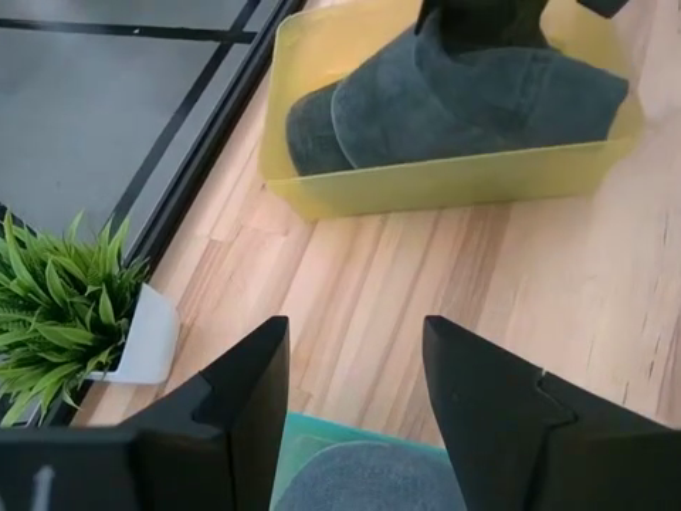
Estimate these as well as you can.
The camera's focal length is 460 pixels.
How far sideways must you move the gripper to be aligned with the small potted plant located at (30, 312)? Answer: left: 0.175 m
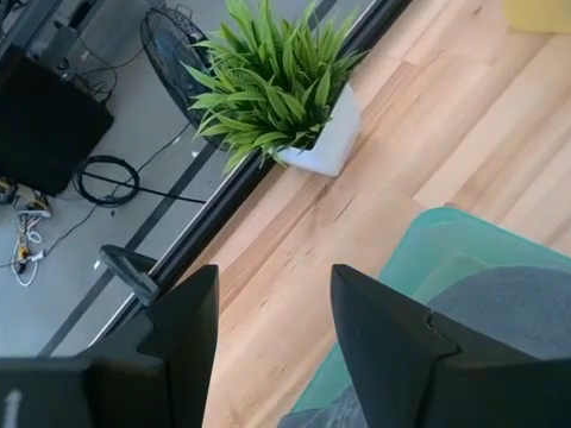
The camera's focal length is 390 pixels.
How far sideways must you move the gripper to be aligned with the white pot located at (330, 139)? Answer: right: 0.059 m
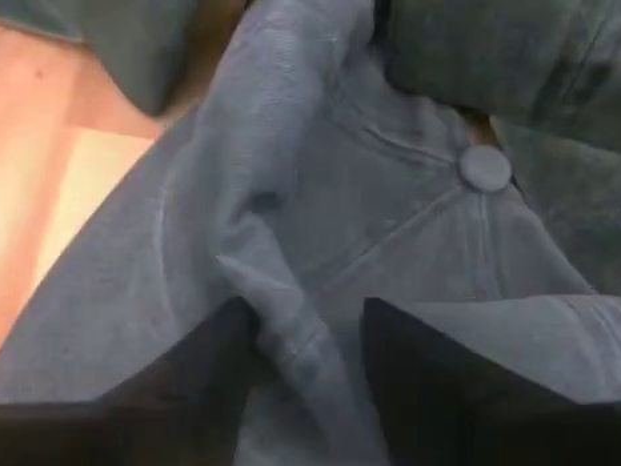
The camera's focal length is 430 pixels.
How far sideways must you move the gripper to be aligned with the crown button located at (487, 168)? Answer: right: 0.066 m
